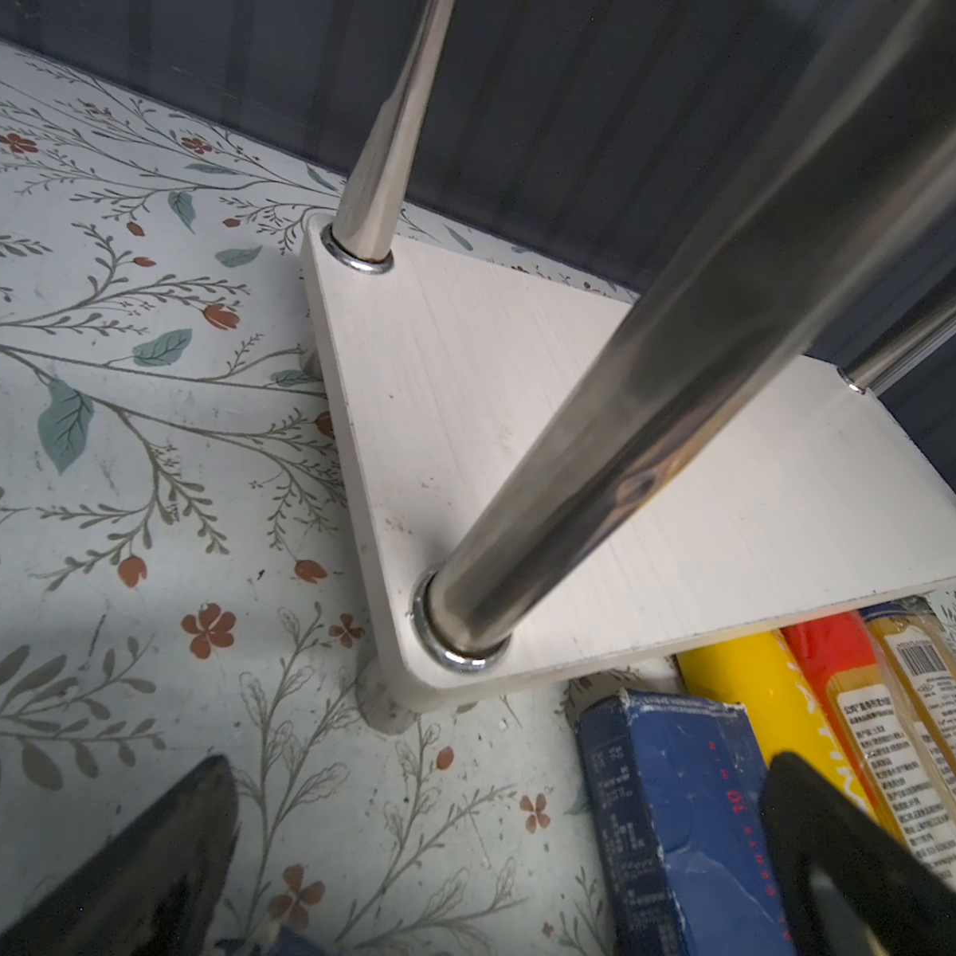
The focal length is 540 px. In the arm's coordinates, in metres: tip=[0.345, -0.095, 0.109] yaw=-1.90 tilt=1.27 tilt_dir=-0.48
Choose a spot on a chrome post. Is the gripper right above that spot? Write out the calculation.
Chrome post: pixel (358, 237)
Where the gripper would land: (346, 888)
Gap right in the picture ≈ -0.055 m (measured parallel to the ground, though from here the point appears right of the landing spot)
Gap up in the picture ≈ 0.188 m
Picture right, in the arm's axes = (cos(yaw), sin(yaw)) = (cos(-1.90), sin(-1.90)) = (-0.323, -0.946)
Picture up, in the arm's axes = (-sin(yaw), cos(yaw)) = (0.946, -0.323)
Move = gap right × picture right + gap up × picture up = -0.055 × (-0.323, -0.946) + 0.188 × (0.946, -0.323) = (0.196, -0.009) m
New position = tip + move = (0.345, -0.095) + (0.196, -0.009) = (0.541, -0.104) m
Length of the move = √(0.196² + (-0.009)²) = 0.196 m
Lined up (within 0.02 m)? 0.196 ≥ 0.02, so no
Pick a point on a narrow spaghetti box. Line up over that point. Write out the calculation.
Narrow spaghetti box: pixel (671, 751)
Where the gripper would land: (346, 888)
Gap right in the picture ≈ 0.102 m
Gap up in the picture ≈ 0.040 m
Picture right, in the arm's axes = (cos(yaw), sin(yaw)) = (cos(-1.90), sin(-1.90)) = (-0.323, -0.946)
Picture up, in the arm's axes = (-sin(yaw), cos(yaw)) = (0.946, -0.323)
Move = gap right × picture right + gap up × picture up = 0.102 × (-0.323, -0.946) + 0.040 × (0.946, -0.323) = (0.005, -0.109) m
New position = tip + move = (0.345, -0.095) + (0.005, -0.109) = (0.350, -0.204) m
Length of the move = √(0.005² + (-0.109)²) = 0.109 m
Already lined up (within 0.02 m)? 0.109 ≥ 0.02, so no
